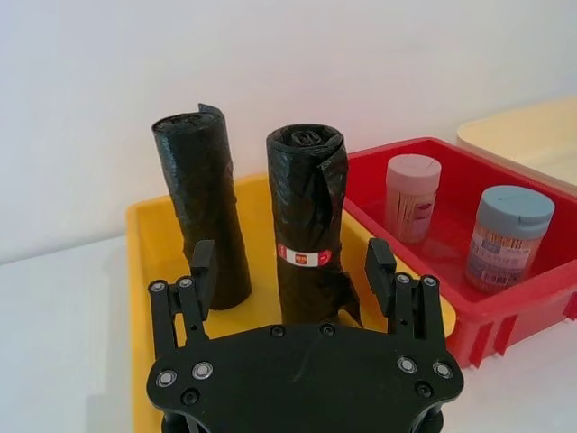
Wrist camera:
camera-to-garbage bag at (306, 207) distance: 21.4 cm.
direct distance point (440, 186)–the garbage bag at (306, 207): 32.1 cm.
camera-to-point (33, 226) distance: 37.4 cm.
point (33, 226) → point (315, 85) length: 35.0 cm.
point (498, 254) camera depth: 30.4 cm.
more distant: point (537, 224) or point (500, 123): Point (500, 123).
